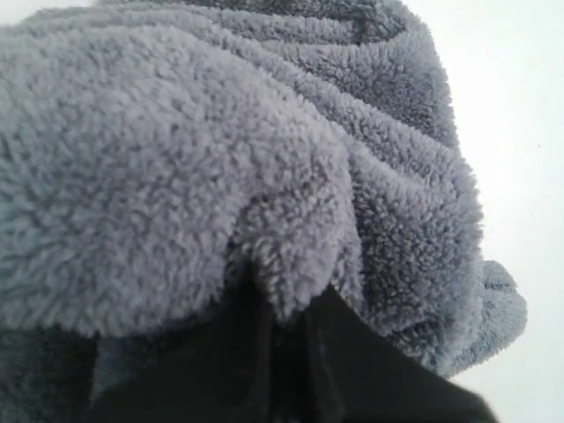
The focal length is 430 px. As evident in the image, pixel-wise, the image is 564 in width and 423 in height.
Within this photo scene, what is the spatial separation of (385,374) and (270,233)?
0.041 meters

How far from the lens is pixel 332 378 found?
0.203ft

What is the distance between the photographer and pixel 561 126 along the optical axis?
0.272 metres

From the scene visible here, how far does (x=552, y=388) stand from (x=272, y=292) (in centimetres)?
24.1

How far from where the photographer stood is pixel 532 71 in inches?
10.63

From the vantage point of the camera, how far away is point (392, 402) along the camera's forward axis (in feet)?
0.177

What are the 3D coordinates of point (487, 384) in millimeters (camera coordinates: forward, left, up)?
(240, -113, -105)

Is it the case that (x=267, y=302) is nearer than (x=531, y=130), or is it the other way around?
(x=267, y=302)

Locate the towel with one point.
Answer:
[177,159]

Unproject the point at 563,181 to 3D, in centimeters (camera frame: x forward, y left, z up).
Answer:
(26.8, -17.3, 0.7)

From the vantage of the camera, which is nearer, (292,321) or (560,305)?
(292,321)

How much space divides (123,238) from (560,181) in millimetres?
270

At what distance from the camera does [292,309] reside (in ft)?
0.303

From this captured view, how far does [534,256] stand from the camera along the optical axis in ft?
0.843

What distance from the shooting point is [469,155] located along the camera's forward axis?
0.825 ft

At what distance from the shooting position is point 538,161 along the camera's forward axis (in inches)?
10.41

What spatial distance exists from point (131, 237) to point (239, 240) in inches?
0.89

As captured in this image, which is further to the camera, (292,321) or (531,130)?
(531,130)
